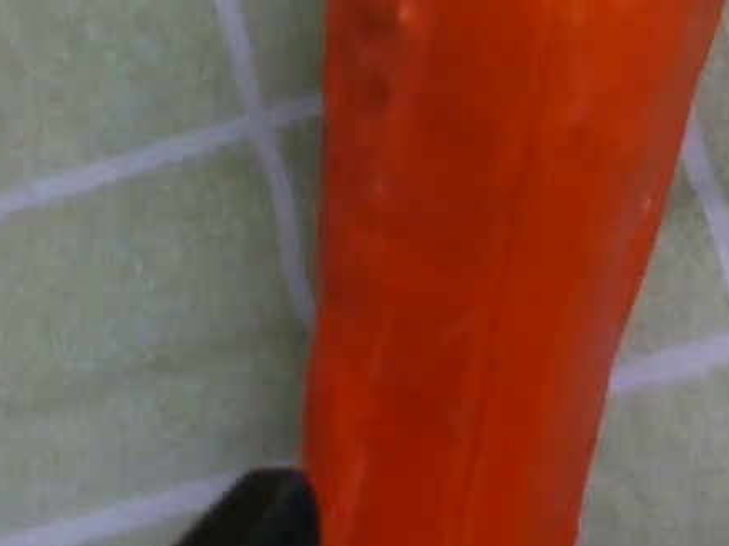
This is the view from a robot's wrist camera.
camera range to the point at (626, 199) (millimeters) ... 138
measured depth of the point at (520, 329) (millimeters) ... 137
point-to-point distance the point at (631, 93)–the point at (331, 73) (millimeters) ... 28
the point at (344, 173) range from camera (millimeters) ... 140
